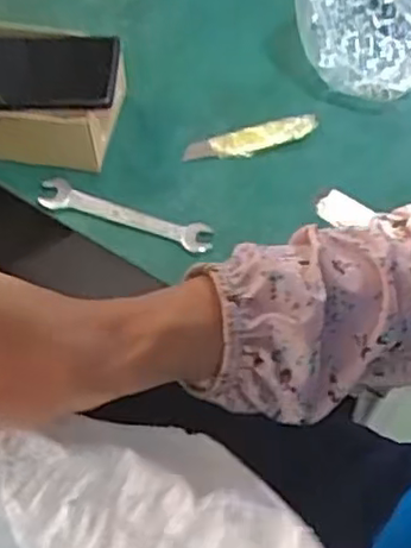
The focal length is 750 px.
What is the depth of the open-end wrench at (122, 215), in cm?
56.8
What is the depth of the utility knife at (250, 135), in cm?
62.2
